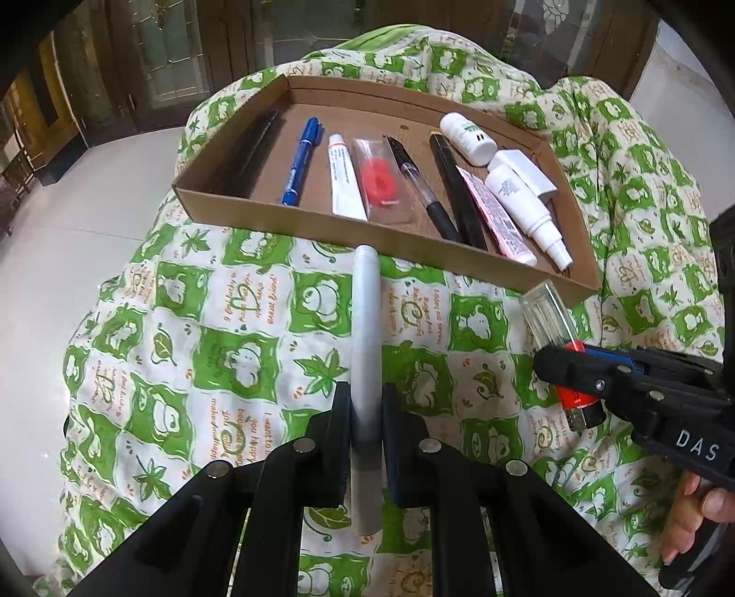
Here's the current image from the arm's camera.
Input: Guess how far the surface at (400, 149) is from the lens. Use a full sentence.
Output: The depth of the surface at (400, 149) is 20.4 centimetres.
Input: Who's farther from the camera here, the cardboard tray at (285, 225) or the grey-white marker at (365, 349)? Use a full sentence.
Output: Comparing the cardboard tray at (285, 225) with the grey-white marker at (365, 349), the object at greater depth is the cardboard tray.
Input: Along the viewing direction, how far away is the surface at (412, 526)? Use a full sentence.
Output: The surface at (412, 526) appears at a camera distance of 11.2 centimetres.
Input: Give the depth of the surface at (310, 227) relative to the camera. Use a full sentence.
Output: Seen from the camera, the surface at (310, 227) lies at a depth of 15.6 centimetres.
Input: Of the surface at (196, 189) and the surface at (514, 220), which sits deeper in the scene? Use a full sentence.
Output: Of the surface at (196, 189) and the surface at (514, 220), the one with the larger depth is the surface at (514, 220).
